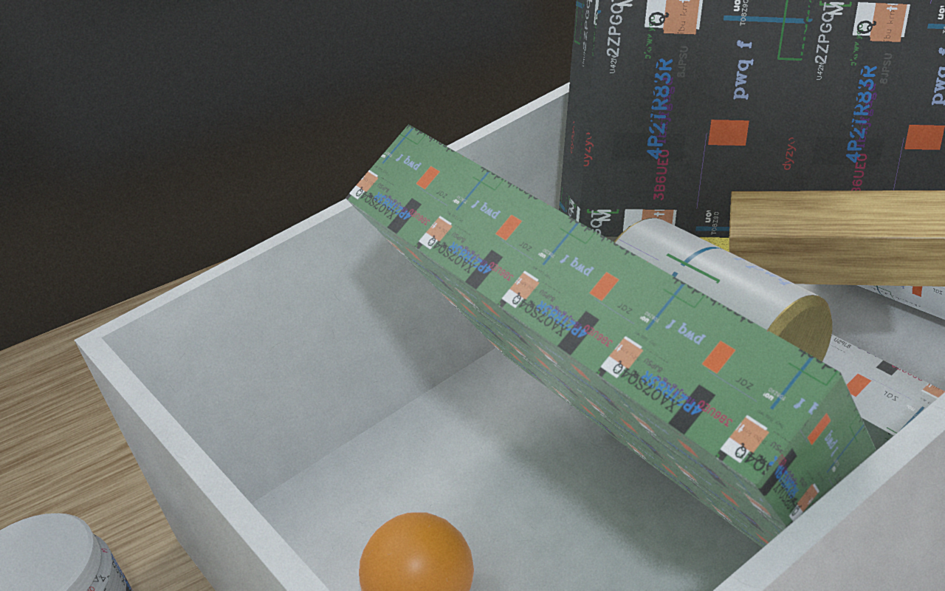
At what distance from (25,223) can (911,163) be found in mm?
719

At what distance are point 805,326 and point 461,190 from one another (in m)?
0.193

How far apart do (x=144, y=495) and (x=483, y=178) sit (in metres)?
0.388

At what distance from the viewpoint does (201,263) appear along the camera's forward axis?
1.008m

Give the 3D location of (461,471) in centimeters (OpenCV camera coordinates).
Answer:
(-0.8, 11.7, 70.0)

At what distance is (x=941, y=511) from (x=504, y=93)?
0.711m

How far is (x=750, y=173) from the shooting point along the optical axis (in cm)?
69.2

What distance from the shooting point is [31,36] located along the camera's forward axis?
857mm

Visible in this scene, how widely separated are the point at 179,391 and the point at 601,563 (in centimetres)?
27.7

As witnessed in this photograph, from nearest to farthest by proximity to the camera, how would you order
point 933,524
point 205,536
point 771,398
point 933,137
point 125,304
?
point 771,398
point 933,524
point 205,536
point 933,137
point 125,304

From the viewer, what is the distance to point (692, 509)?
24.88 inches

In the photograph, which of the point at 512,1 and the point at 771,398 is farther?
the point at 512,1

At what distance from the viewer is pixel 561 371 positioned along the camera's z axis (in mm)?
533

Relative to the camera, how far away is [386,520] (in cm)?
67.6

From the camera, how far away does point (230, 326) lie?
0.658 m

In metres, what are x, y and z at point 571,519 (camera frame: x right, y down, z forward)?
(0.060, 0.137, 0.645)

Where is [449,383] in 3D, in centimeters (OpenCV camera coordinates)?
(-1.7, 6.5, 78.1)

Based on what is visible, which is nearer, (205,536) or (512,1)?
(205,536)

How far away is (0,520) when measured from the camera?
0.761 m

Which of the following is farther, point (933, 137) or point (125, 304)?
point (125, 304)

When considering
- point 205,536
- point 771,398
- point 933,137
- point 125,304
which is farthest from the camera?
point 125,304

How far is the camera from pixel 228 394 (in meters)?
0.674

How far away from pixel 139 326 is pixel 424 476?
211 millimetres
